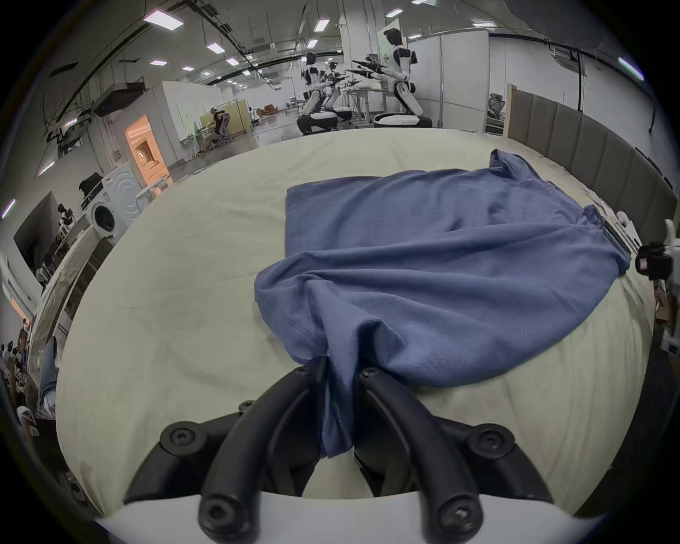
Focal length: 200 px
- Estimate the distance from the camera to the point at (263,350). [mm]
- 144 millimetres
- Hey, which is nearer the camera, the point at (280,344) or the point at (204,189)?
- the point at (280,344)
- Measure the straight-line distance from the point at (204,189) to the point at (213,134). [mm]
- 6778 millimetres
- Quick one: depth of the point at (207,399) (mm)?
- 117 millimetres
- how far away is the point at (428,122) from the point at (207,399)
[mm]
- 2920 millimetres
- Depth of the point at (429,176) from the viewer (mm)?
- 293 millimetres
